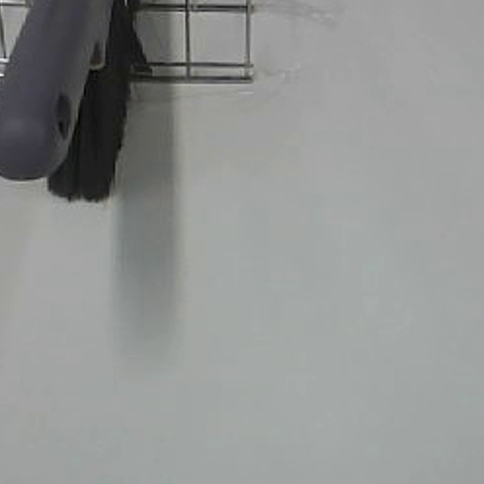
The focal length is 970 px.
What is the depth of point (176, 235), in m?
0.507
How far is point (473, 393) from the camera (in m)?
0.444
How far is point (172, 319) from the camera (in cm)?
46.8
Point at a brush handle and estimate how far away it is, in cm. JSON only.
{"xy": [32, 118], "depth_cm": 34.8}
